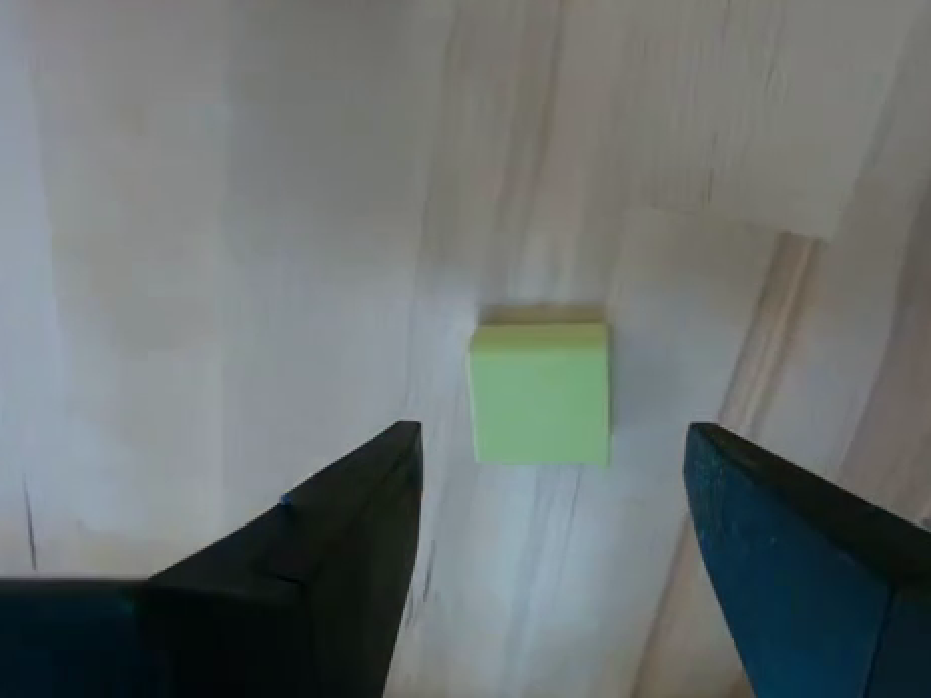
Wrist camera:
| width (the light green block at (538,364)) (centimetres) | 3 |
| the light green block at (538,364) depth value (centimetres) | 14 |
